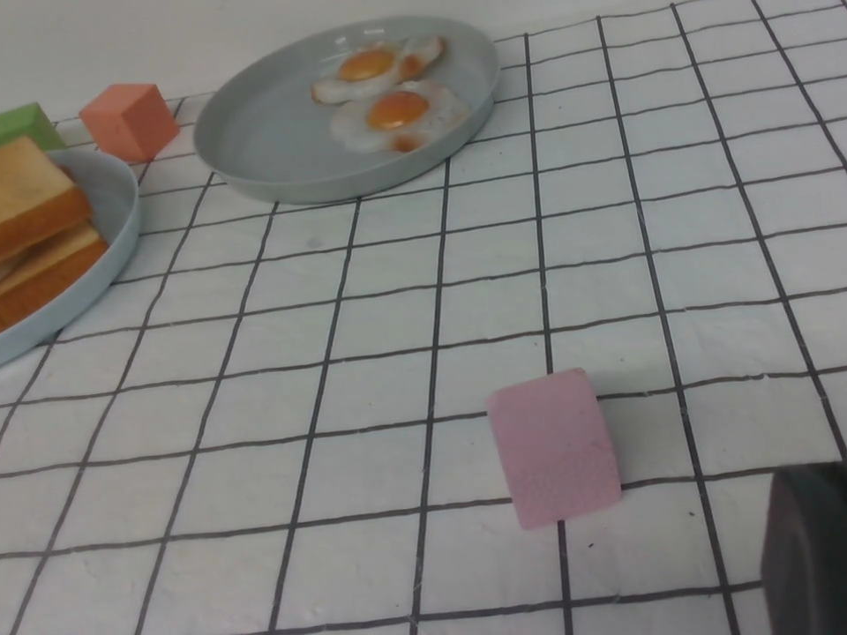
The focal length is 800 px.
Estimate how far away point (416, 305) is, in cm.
36.5
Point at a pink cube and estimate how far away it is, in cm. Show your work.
Pixel: (553, 447)
Edges: (534, 379), (575, 517)
Span in the image = √((575 - 534)² + (517 - 379)²) = 144 px
Physical span ≈ 4.8 cm
Distance from the camera = focal length × physical span / span in the image = 800 × 4.8 / 144 = 26.7 cm
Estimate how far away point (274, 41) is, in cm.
55.2
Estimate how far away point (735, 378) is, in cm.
29.7
